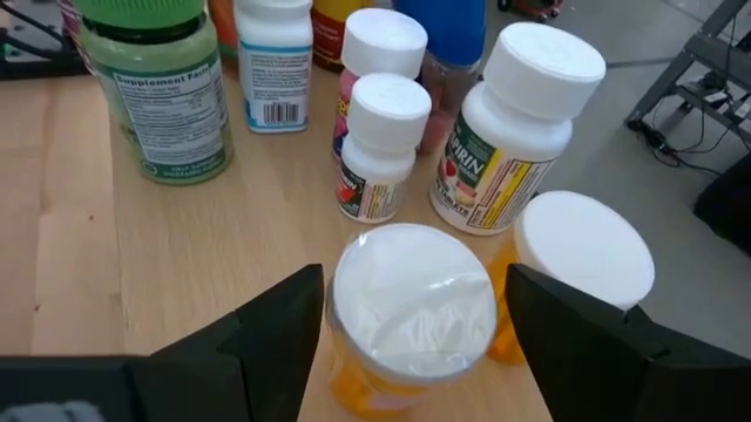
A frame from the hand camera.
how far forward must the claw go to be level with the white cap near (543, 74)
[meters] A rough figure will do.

Around 0.05 meters to go.

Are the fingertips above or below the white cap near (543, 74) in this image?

In the image, the fingertips are below the white cap near (543, 74).

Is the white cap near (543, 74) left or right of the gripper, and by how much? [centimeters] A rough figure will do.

5 centimeters right, roughly.

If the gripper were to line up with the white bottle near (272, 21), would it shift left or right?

For the white bottle near (272, 21), it's left.

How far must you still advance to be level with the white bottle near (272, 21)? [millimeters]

100 millimeters forward.

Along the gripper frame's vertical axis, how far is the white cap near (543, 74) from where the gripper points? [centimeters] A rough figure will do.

Shift 5 centimeters up.

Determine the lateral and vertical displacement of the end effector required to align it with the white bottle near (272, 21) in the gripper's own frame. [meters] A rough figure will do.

Go 0.06 meters left and 0.08 meters up.

